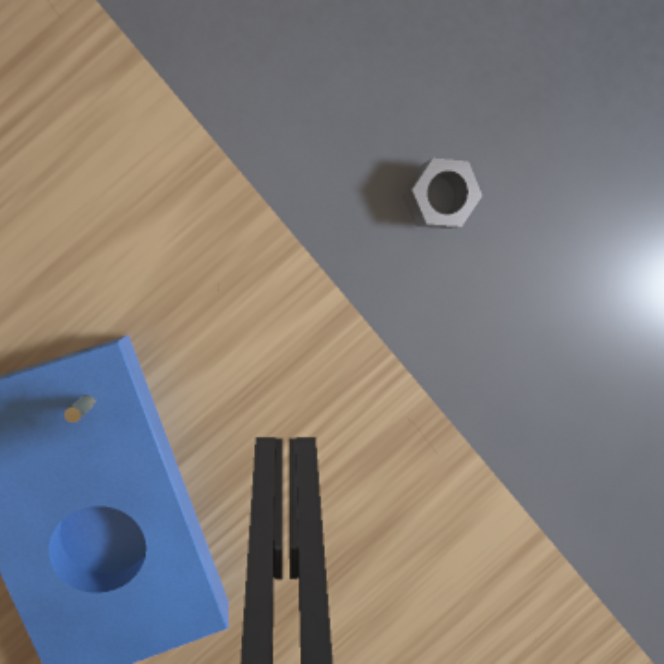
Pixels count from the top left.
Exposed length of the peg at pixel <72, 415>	13 millimetres
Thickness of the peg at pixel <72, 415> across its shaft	4 millimetres
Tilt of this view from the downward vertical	14 deg
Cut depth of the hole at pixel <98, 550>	9 millimetres
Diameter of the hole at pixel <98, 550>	28 millimetres
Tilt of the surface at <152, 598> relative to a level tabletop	0 deg
